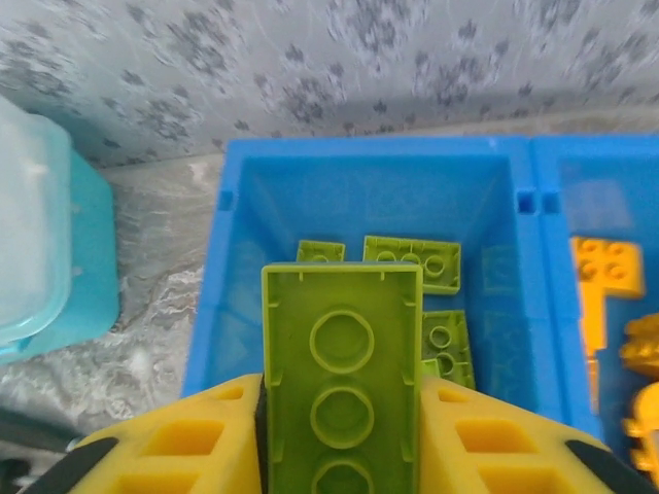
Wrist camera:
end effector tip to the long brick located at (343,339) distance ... 2 centimeters
